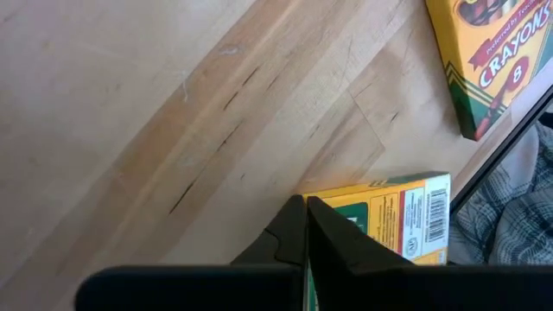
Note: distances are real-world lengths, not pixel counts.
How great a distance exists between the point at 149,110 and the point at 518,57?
0.169m

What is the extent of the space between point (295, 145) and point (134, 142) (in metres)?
0.054

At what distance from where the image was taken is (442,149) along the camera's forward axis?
15.9 centimetres

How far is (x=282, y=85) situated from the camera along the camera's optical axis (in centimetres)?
9.0

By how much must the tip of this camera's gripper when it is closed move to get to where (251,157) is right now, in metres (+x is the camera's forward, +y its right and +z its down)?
(-0.013, -0.019, -0.019)

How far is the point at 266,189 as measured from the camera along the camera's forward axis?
106 millimetres

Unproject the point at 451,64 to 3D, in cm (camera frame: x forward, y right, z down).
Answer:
(12.2, 7.6, -4.1)

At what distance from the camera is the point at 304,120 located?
0.101m

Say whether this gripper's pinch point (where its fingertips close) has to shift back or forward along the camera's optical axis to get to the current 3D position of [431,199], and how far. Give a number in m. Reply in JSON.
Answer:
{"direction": "forward", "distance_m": 0.034}

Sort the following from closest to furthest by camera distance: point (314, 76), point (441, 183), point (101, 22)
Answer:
point (101, 22), point (314, 76), point (441, 183)

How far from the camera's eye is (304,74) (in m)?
0.093

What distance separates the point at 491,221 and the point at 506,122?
1.461 ft

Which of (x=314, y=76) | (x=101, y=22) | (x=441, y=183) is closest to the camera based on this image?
(x=101, y=22)

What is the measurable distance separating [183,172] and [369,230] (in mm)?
86

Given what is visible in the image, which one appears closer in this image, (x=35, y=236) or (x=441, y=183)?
(x=35, y=236)

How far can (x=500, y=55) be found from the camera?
0.421 feet

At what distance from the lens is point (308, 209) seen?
0.306 feet

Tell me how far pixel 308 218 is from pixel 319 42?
0.186 feet

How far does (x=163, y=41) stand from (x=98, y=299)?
5.7cm

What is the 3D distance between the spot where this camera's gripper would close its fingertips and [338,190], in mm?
21

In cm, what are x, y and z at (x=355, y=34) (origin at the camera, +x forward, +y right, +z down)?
(9.6, 2.6, -4.2)

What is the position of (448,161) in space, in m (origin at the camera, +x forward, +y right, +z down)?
(0.168, 0.103, 0.002)

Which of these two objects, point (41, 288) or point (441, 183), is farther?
point (441, 183)

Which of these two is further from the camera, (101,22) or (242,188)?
(242,188)

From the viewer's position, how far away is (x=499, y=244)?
0.513 metres

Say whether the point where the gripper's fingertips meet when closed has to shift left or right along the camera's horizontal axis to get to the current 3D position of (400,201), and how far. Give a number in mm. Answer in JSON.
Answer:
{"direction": "right", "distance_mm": 48}

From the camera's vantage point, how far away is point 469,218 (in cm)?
54.5
